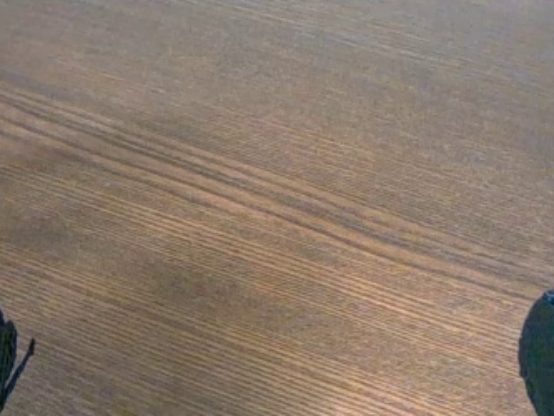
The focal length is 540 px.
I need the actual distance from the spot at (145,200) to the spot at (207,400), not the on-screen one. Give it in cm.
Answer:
11.0cm
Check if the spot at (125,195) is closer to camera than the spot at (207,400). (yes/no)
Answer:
no
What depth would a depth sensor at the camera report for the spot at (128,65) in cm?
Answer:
35.0cm
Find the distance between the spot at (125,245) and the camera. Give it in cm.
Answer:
26.6cm
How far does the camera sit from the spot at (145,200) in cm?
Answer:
28.4cm
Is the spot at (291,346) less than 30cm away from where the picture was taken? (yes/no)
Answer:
yes
